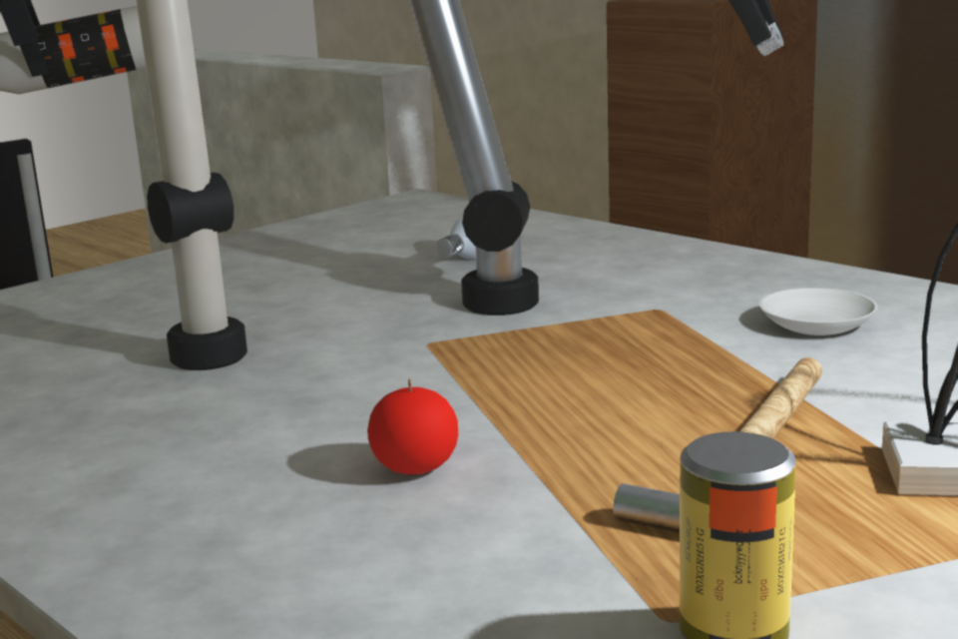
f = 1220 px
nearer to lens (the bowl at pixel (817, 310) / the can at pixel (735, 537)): the can
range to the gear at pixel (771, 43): 1.25 meters
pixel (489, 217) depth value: 1.33 meters
